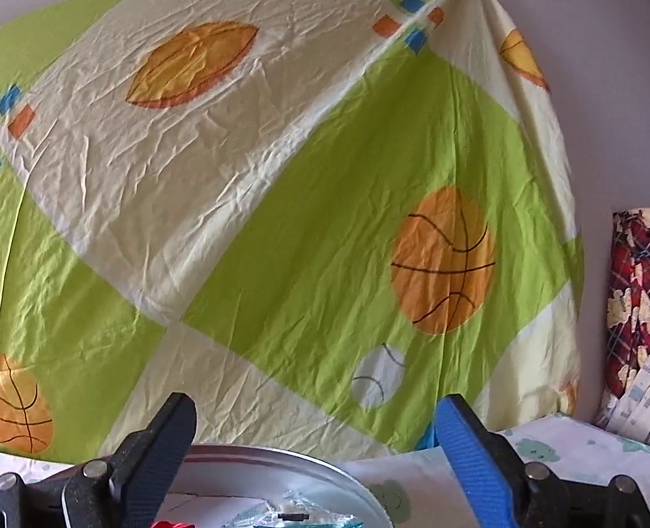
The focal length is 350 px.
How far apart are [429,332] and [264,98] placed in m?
0.316

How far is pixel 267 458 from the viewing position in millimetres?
266

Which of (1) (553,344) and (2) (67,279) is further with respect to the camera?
(1) (553,344)

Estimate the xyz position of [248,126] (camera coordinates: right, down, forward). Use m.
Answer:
(-0.079, -0.146, 0.341)

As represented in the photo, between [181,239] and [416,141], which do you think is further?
[416,141]

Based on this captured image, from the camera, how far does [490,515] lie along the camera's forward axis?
64mm

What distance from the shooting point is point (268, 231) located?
34.4 cm

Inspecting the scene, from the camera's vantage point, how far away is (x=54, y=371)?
0.285m

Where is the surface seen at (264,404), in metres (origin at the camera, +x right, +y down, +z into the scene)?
(-0.065, 0.151, 0.351)

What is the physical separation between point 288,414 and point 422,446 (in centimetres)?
17.0

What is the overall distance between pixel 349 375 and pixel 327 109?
0.949ft

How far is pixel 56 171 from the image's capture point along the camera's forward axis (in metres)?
0.292

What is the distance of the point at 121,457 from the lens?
6.9cm

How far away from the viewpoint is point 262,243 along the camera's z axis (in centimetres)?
34.4

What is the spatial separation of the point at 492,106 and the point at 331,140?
0.240m

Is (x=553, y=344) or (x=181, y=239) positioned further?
(x=553, y=344)

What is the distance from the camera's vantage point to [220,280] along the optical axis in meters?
0.334
